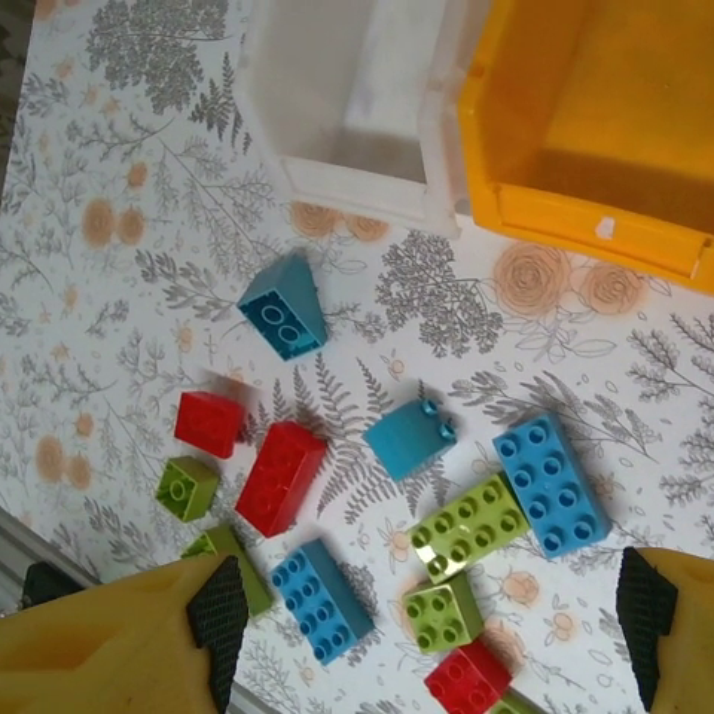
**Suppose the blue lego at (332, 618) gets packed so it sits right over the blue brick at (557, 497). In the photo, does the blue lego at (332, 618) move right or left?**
right

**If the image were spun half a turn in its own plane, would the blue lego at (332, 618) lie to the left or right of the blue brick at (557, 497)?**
right

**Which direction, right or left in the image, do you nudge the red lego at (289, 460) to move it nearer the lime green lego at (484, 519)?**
right

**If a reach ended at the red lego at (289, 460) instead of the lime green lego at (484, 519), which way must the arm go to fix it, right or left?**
right

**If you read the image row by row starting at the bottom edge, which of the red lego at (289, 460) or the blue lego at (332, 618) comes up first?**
the blue lego

